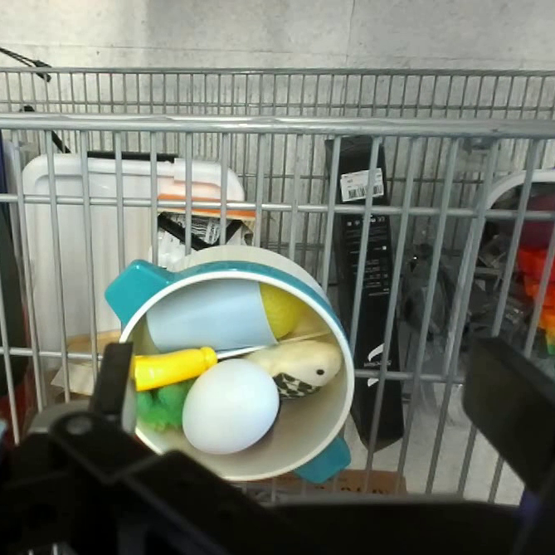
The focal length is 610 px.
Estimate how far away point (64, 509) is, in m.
0.115
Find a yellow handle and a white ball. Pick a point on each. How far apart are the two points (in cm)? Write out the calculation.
Yellow handle: pixel (170, 367), depth ~ 31.1 cm
White ball: pixel (232, 396), depth ~ 29.9 cm
Offset across the image ~ 3.4 cm
Depth offset = 31.1 - 29.9 = 1.2 cm
Straight-line distance = sqrt(offset across the image**2 + depth offset**2) = sqrt(3.4**2 + 1.2**2) = 3.6 cm
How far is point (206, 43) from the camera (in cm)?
97.5
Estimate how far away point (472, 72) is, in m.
0.843
